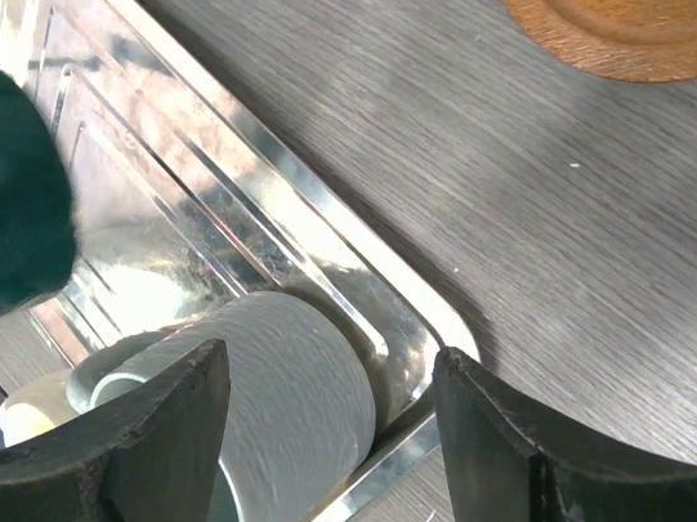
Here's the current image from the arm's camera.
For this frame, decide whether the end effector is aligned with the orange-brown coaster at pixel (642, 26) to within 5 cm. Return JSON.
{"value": false}
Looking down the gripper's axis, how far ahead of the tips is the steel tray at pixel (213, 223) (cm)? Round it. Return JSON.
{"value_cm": 13}
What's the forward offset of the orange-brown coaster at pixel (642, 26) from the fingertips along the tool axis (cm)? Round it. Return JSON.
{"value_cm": 7}
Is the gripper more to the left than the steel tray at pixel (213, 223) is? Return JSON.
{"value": false}
